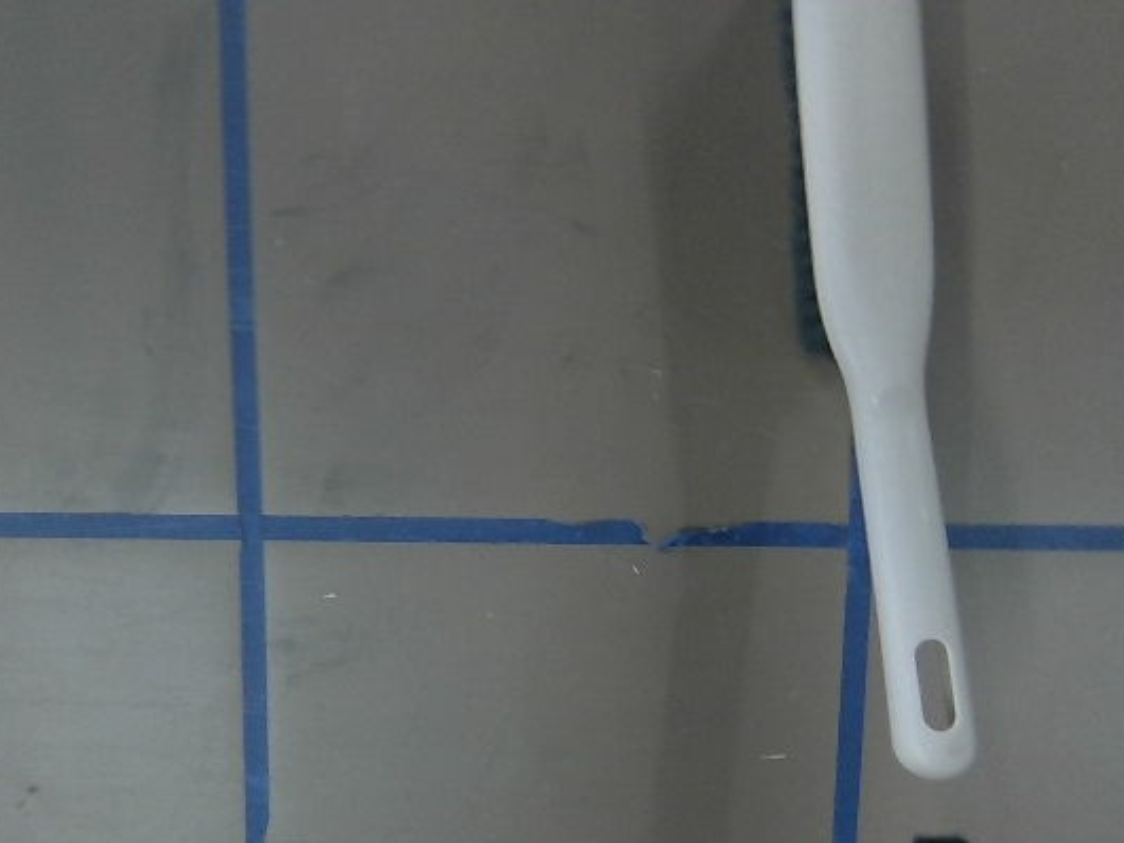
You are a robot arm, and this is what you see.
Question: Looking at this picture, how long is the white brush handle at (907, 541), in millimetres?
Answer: Around 122 millimetres

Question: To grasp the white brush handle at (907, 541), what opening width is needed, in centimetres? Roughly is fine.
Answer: Around 2 centimetres

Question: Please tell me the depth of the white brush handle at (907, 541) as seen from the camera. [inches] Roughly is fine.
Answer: Around 12 inches

